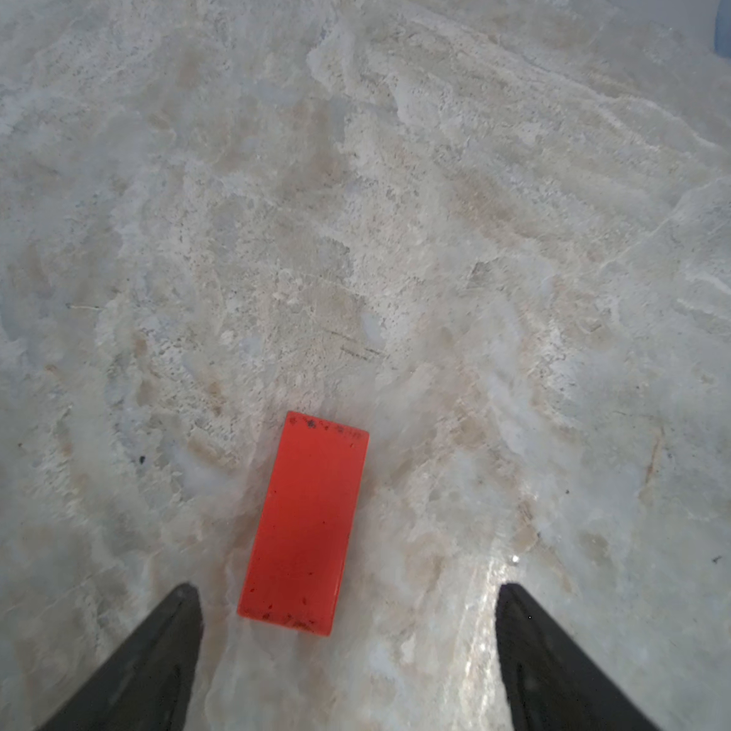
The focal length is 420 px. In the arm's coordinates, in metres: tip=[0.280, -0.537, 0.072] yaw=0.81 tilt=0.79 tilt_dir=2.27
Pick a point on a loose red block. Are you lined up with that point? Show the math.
Loose red block: at (305, 525)
Spot straight below the gripper: (337, 572)
Gap right in the image: about -0.011 m
Gap up in the image: about 0.013 m
Image right, in the arm's axes = (cos(yaw), sin(yaw)) = (cos(0.81), sin(0.81)) = (0.689, 0.724)
Image up, in the arm's axes = (-sin(yaw), cos(yaw)) = (-0.724, 0.689)
Move = gap right * image right + gap up * image up = -0.011 * (0.689, 0.724) + 0.013 * (-0.724, 0.689) = (-0.017, 0.001) m
Target = tip + move = (0.280, -0.537) + (-0.017, 0.001) = (0.263, -0.536) m
Distance to move = sqrt((-0.017)^2 + 0.001^2) = 0.017 m
Lined up (within 0.02 m)? 0.017 < 0.02, so yes
